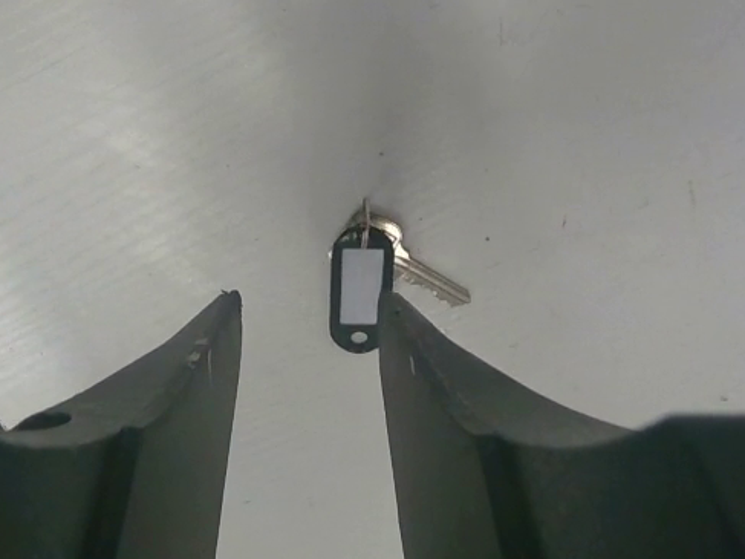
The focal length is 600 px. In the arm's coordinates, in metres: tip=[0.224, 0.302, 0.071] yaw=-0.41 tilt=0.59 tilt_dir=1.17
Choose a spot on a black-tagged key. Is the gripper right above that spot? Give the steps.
Black-tagged key: at (361, 268)
Going straight down, the gripper lands at: (311, 238)
Gap right in the image ≈ 0.017 m
Gap up in the image ≈ -0.011 m
Image right, in the arm's axes = (cos(yaw), sin(yaw)) = (cos(-0.41), sin(-0.41)) = (0.917, -0.399)
Image up, in the arm's axes = (-sin(yaw), cos(yaw)) = (0.399, 0.917)
Move = gap right × image right + gap up × image up = 0.017 × (0.917, -0.399) + (-0.011) × (0.399, 0.917) = (0.011, -0.017) m
New position = tip + move = (0.224, 0.302) + (0.011, -0.017) = (0.235, 0.285) m
Distance to move = √(0.011² + (-0.017)²) = 0.02025 m
Lined up (within 0.02 m)? 0.02025 ≥ 0.02, so no
